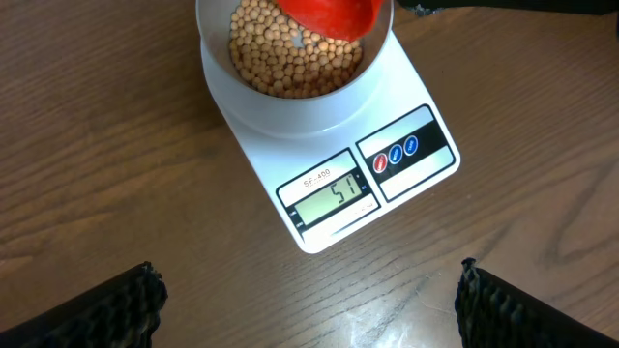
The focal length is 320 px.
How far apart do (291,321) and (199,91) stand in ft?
0.688

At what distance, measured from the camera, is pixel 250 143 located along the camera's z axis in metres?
0.243

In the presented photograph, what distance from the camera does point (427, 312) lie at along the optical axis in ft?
0.871

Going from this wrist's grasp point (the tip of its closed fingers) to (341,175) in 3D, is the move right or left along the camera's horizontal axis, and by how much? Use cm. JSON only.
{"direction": "right", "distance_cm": 2.5}

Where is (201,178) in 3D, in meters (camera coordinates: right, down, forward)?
(-0.093, 0.003, 0.265)

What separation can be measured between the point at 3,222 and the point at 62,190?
2.10 inches

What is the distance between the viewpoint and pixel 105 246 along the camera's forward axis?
259mm

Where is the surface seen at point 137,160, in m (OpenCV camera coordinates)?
(-0.147, -0.012, 0.264)

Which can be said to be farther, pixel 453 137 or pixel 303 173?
pixel 453 137

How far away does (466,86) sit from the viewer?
277 mm

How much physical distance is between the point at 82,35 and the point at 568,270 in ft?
1.535

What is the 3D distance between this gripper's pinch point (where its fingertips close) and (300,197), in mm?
153

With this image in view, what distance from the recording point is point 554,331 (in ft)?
0.202

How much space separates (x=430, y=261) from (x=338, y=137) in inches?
5.24

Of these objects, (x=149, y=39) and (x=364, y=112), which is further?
(x=149, y=39)

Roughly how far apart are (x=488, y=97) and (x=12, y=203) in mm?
417

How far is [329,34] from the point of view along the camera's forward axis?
19.3 cm

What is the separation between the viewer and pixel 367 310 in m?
0.264

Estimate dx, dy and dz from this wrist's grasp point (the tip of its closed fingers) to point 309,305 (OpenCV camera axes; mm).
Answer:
(-1, 76, 167)

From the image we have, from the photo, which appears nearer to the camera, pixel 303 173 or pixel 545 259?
pixel 303 173

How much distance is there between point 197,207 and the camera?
26.4cm

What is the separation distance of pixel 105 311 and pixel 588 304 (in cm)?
35.9

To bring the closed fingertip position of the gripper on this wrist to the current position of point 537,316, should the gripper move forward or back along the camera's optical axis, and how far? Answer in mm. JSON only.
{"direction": "back", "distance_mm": 29}

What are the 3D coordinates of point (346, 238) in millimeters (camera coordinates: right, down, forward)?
(30, 54, 267)

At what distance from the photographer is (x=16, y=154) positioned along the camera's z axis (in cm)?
26.1
